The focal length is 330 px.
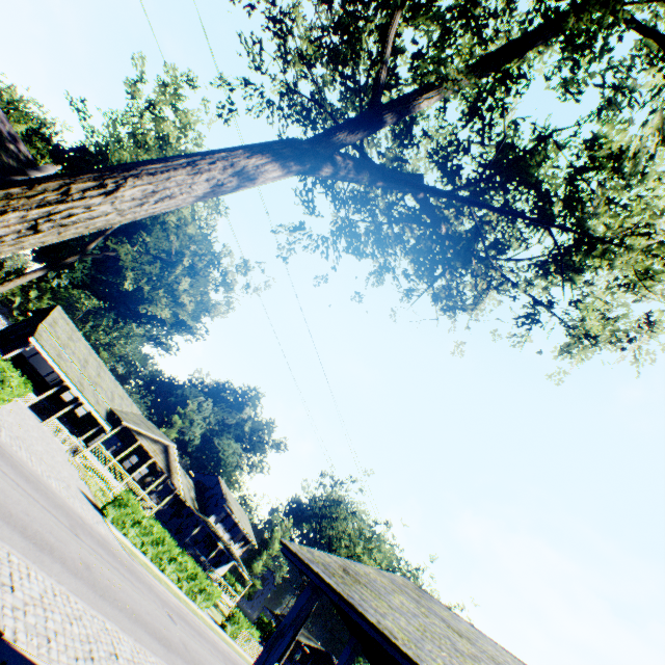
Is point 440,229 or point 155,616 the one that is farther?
point 155,616

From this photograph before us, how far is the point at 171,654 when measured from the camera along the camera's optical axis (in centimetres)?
1445

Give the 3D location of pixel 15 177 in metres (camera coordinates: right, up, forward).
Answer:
(-25.39, 12.42, 26.59)

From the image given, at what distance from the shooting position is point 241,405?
77438 mm

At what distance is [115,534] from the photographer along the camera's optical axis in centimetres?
2109

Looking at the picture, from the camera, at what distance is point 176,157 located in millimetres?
3381

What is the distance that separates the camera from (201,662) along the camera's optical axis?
56.9 feet

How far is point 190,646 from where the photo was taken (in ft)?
58.5

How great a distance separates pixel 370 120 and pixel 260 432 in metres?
80.4

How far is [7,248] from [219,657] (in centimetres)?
2985

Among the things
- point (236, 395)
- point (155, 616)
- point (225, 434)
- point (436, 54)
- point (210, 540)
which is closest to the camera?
point (436, 54)

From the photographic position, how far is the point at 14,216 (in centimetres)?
246

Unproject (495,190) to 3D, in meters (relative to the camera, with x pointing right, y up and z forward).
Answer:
(4.34, 3.79, 8.88)

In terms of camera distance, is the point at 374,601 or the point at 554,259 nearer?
the point at 374,601

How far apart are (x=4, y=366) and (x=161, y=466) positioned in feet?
68.4

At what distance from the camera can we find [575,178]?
8031 millimetres

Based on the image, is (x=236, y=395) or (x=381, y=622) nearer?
(x=381, y=622)

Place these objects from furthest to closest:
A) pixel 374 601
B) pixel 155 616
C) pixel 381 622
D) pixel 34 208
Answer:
pixel 155 616, pixel 374 601, pixel 381 622, pixel 34 208

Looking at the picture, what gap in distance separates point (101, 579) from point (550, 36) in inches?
844

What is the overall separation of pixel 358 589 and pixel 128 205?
6.49 meters

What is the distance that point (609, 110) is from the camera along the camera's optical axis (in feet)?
8.84

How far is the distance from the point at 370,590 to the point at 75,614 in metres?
9.64

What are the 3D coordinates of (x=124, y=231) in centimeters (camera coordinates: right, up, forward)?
(-3360, 1634, 5362)
